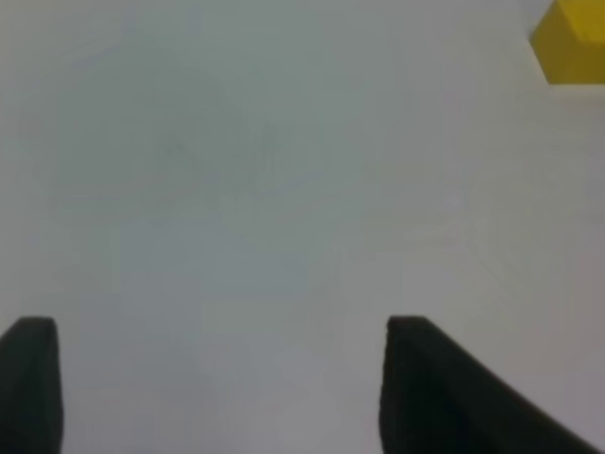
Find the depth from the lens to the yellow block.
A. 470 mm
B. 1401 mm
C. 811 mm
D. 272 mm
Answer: A
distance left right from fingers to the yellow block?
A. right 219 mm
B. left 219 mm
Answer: A
